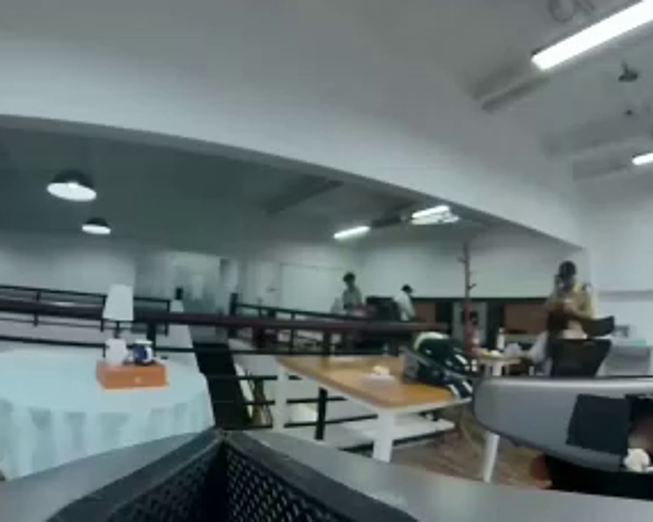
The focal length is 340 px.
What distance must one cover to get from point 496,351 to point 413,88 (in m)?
2.608

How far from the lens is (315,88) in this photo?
2668 millimetres

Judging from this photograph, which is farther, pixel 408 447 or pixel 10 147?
pixel 10 147

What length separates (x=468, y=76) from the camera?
3.714 m

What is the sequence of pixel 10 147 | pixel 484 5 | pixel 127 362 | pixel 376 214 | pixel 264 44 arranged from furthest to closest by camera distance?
pixel 376 214
pixel 10 147
pixel 484 5
pixel 264 44
pixel 127 362

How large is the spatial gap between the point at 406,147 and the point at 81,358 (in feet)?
9.850

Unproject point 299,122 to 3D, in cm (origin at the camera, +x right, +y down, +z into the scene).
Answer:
(-17.2, -104.5, 254.3)

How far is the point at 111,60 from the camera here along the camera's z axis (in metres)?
1.814

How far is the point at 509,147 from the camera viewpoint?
419.1 centimetres

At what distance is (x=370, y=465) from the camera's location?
8.3 cm

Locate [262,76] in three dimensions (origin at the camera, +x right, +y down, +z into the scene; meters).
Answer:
(-0.419, -1.395, 2.418)

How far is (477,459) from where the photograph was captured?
8.376 feet

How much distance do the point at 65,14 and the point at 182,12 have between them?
864mm

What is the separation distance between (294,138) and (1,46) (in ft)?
7.196

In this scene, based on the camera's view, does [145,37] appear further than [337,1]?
No

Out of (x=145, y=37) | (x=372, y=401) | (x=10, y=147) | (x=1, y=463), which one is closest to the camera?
(x=1, y=463)

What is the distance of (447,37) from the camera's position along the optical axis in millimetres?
3174

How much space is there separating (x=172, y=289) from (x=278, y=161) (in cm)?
470.1

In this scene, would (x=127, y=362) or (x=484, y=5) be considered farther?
(x=484, y=5)

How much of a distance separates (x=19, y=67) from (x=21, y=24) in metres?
0.395

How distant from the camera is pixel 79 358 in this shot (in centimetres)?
129.8

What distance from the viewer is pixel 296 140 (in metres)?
2.507

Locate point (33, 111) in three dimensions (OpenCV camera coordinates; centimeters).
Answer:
(-171.5, -96.2, 150.7)
